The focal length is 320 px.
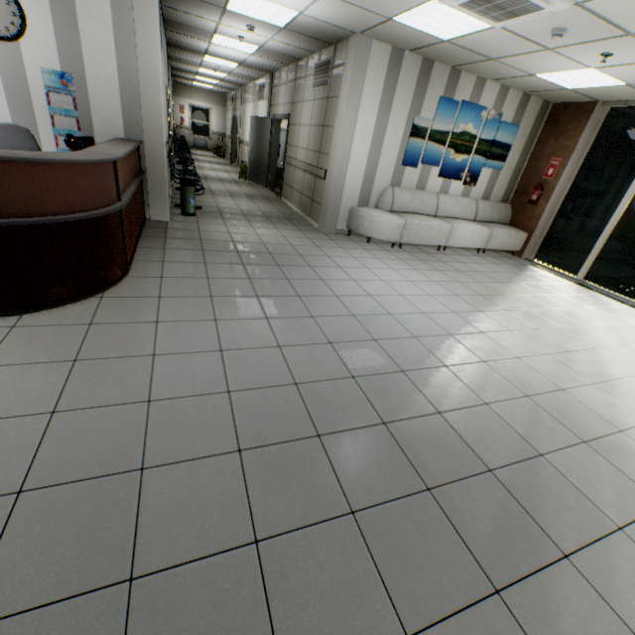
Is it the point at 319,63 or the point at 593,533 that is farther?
the point at 319,63

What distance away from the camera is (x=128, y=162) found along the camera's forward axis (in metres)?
3.94

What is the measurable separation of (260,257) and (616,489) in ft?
14.4

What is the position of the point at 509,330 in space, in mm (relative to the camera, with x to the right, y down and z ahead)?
(2401, 168, 3971)

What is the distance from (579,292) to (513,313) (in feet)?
9.05

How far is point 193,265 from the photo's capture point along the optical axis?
409 cm

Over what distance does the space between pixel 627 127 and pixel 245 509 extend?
29.6 ft

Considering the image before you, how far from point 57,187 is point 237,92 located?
16922mm

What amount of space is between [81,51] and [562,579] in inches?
277

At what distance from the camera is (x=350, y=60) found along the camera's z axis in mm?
5406

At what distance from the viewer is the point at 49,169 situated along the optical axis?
2387mm

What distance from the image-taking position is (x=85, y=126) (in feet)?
15.2

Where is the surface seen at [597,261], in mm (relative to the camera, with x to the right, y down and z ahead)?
(5828, -1166, 6602)

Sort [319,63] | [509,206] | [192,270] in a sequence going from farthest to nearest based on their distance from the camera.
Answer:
[509,206], [319,63], [192,270]

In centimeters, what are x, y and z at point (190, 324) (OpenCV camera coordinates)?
(-116, 7, 290)

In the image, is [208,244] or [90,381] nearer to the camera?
[90,381]

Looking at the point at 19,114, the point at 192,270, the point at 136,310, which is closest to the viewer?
the point at 136,310

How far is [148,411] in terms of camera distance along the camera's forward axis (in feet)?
6.52

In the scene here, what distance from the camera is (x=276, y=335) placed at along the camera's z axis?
9.78 ft

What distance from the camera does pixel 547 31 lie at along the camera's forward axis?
3.90 metres

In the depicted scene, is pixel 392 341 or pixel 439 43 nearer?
pixel 392 341

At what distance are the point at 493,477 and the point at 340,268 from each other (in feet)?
11.6

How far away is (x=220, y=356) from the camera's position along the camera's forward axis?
2.57m
